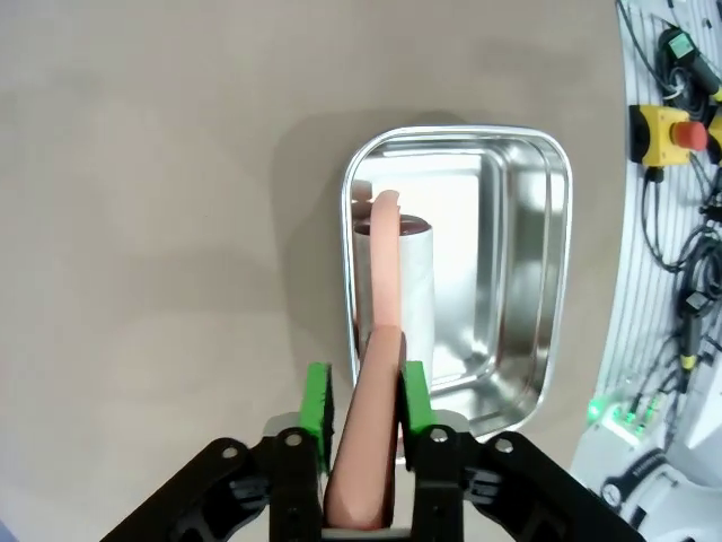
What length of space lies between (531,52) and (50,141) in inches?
11.92

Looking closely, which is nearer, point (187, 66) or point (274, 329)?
point (187, 66)

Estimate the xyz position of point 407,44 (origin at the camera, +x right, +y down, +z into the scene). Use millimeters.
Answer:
(28, -134, 209)

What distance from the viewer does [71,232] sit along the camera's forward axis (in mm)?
193

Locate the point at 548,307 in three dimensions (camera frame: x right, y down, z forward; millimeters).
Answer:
(114, 18, 229)

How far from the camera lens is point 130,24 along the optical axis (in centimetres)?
16.7

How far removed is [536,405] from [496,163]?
0.518ft

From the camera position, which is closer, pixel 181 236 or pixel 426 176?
pixel 181 236

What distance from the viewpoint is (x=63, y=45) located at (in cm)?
15.9

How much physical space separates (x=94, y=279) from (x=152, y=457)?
0.135 m

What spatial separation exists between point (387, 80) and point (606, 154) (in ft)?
0.601

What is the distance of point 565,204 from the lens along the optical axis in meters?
0.202

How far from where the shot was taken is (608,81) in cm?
24.9

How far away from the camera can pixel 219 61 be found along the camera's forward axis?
0.619ft

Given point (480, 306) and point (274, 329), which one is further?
point (480, 306)

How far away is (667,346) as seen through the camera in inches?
23.47

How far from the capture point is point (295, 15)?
0.190 metres

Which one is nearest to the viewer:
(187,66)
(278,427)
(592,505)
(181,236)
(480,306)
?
(592,505)

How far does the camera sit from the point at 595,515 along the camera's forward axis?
0.069 meters

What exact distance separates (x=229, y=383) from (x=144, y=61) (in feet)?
0.648

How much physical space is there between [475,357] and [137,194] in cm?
24.6

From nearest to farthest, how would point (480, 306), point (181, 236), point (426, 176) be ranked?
point (181, 236) < point (426, 176) < point (480, 306)

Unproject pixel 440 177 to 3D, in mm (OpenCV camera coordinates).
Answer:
(48, -60, 239)
